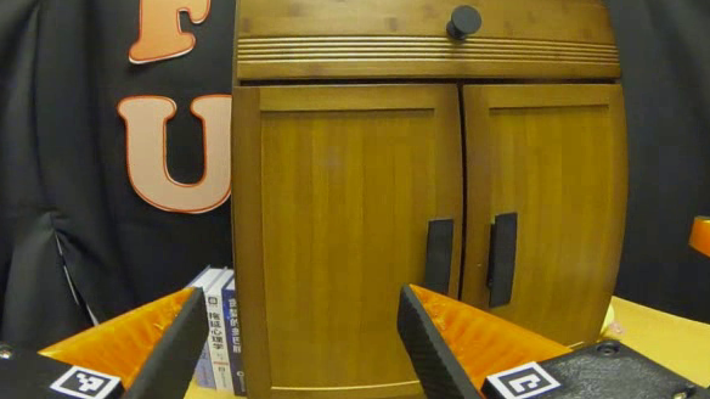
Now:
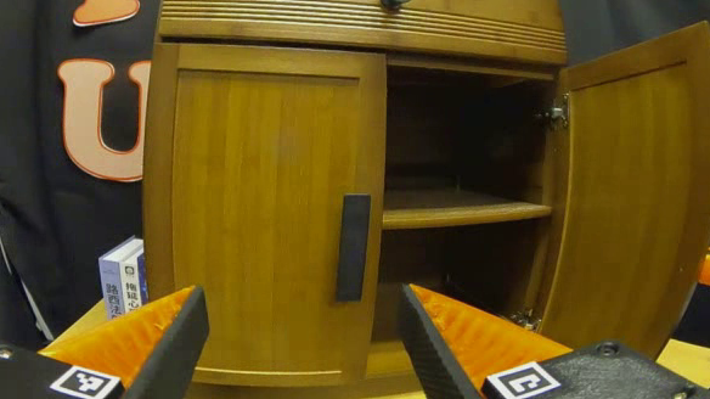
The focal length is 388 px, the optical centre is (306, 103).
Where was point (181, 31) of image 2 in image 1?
[260, 73]
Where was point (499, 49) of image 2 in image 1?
[558, 69]
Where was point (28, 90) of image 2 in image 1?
[87, 127]
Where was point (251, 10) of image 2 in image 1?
[325, 49]
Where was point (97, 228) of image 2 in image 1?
[167, 257]
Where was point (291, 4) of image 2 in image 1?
[363, 41]
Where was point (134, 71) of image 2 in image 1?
[196, 105]
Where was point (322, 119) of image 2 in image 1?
[403, 151]
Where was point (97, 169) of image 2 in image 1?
[166, 202]
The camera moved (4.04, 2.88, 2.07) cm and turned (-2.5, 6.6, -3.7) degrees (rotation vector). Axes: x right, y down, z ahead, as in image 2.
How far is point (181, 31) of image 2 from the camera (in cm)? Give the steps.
In image 1: (260, 73)
Lens distortion: too large to triangulate
Depth by eye ≈ 43.5 cm
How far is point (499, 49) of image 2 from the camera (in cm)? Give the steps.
In image 1: (558, 69)
Lens distortion: too large to triangulate
Depth by eye ≈ 46.8 cm
